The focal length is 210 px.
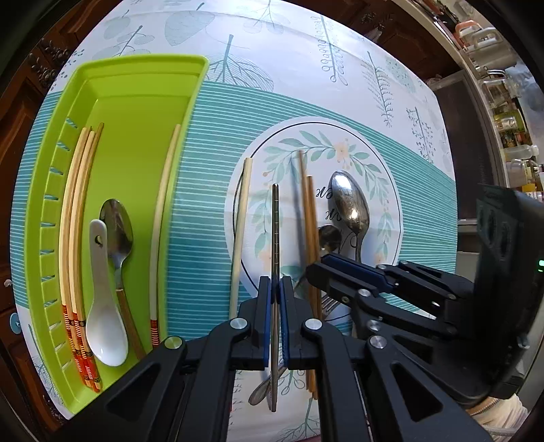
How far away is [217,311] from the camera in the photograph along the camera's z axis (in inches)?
5.98

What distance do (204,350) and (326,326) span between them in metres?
0.048

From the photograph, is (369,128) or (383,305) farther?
(369,128)

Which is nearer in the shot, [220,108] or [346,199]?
[220,108]

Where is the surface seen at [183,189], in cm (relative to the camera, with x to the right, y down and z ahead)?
(-6.5, -3.1, 14.5)

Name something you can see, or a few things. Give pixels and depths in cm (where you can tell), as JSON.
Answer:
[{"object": "bench", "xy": [306, 61], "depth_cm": 18.1}, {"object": "metal chopstick", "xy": [276, 231]}]

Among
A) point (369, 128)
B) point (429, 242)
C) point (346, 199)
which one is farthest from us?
point (429, 242)

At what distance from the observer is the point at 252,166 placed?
161 mm

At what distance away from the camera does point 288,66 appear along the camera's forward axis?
173mm

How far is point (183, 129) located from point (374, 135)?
211 mm

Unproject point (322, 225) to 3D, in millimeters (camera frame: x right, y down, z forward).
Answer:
(46, -4, 181)

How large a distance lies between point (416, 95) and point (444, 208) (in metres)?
0.219

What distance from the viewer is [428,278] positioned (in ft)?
0.419

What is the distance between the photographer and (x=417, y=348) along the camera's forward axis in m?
0.073

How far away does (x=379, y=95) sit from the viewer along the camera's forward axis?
8.60 inches

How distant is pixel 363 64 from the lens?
0.214m

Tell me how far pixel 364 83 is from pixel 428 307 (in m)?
0.274

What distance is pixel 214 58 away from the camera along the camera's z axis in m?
0.148
